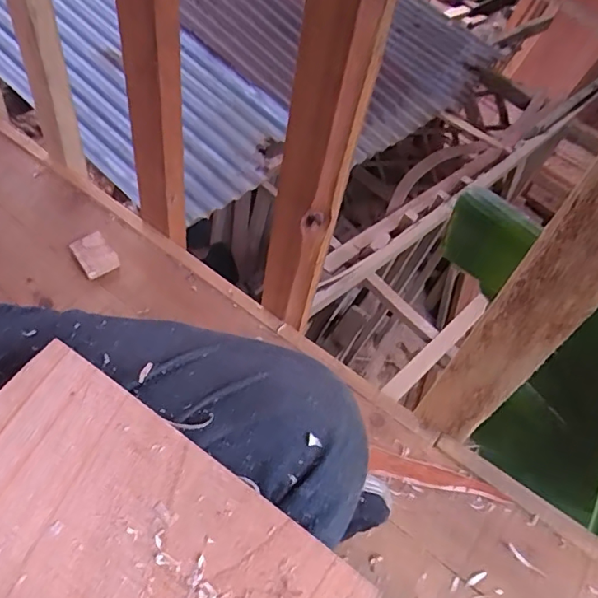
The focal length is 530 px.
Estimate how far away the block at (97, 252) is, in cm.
64.6
